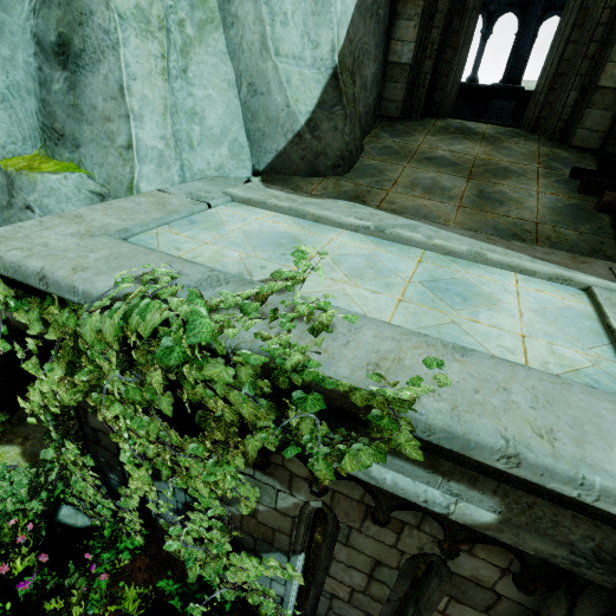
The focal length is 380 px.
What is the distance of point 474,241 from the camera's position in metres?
4.37

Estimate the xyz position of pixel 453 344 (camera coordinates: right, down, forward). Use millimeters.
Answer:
(982, 249, 2534)

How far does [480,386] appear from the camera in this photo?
2.19 meters

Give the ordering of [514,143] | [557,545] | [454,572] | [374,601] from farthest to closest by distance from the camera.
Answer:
[514,143] → [374,601] → [454,572] → [557,545]

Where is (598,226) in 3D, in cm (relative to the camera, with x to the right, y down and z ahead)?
(379, -106, 491)

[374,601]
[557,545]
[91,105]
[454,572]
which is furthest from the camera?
[91,105]

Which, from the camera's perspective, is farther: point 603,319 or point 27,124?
point 27,124

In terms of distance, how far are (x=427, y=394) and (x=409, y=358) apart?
12.3 inches

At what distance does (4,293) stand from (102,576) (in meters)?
3.44

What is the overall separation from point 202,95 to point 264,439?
4963mm

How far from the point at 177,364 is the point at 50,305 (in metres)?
1.39

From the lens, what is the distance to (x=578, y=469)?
1742 millimetres

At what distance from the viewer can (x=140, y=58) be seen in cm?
449

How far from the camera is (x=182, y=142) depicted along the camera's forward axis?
5249 millimetres

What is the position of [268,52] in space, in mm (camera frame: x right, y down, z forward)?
(-510, -3356, 5070)

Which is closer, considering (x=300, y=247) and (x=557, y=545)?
(x=557, y=545)

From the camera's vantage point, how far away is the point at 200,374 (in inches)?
90.6

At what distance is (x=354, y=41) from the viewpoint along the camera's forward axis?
5.77m

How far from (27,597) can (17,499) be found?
1503 millimetres

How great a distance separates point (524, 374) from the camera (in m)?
2.34

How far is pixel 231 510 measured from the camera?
3.87 m

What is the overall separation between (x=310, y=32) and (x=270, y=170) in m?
1.85

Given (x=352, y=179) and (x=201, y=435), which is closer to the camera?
(x=201, y=435)
